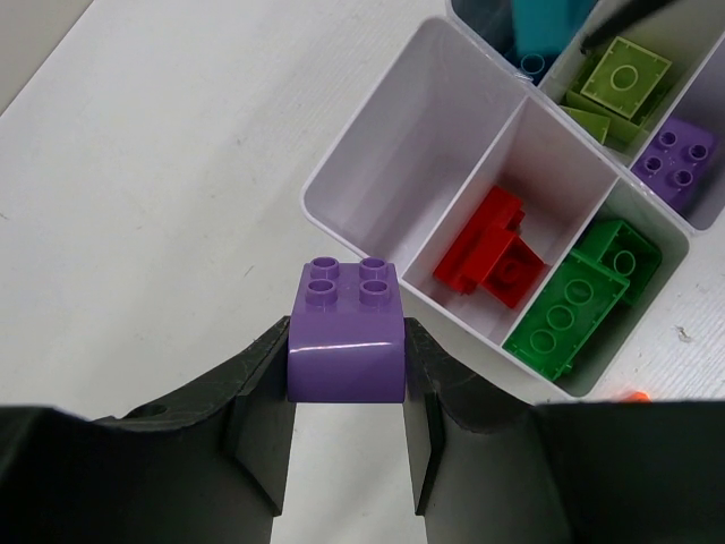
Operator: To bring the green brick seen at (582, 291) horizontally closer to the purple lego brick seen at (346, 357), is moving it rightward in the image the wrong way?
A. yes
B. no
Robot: A
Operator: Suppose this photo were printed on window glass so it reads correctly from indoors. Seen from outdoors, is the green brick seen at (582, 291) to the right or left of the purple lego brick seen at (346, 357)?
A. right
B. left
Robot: B
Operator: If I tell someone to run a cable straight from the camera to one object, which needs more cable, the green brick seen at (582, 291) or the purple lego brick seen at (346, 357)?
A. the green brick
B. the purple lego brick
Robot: A
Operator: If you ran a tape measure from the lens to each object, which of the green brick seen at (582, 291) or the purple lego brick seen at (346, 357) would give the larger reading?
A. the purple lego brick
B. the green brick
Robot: B
